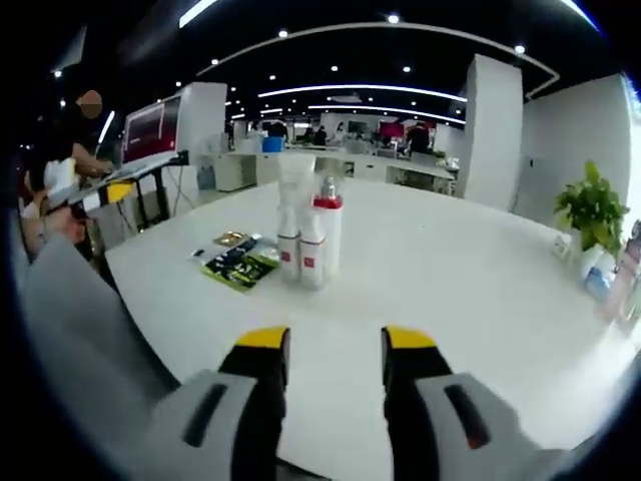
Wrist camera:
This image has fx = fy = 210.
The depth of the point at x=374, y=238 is 47.6 cm.
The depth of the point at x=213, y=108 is 361.1 cm.
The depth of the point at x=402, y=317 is 26.2 cm.
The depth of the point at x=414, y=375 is 5.9 cm.
